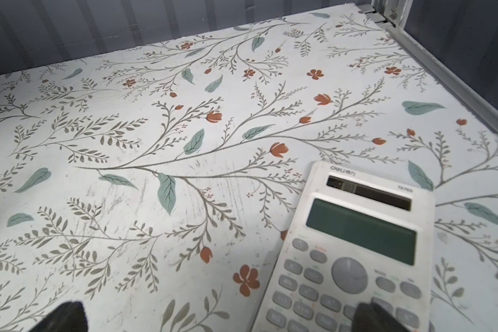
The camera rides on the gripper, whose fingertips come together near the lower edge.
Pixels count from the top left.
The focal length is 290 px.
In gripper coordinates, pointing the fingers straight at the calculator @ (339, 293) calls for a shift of 0.064 m to the right and 0.047 m down.
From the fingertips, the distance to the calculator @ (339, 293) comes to 0.093 m.
